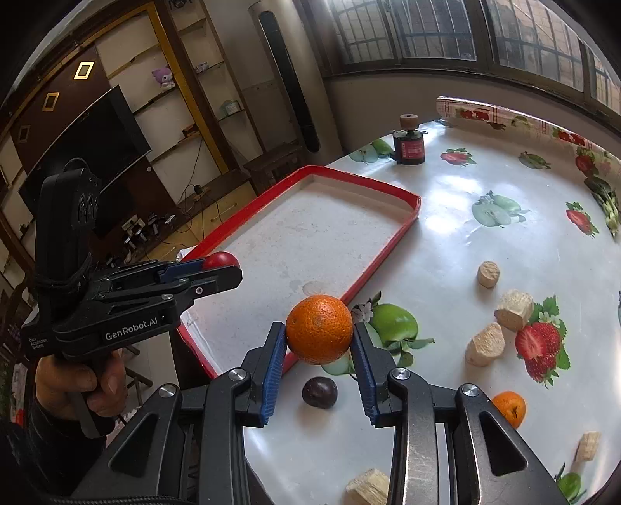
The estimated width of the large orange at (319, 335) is 3.3 cm.
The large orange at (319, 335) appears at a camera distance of 11.0 cm.
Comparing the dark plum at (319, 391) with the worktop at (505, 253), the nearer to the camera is the dark plum.
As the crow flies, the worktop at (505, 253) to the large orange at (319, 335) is 24.5 cm.
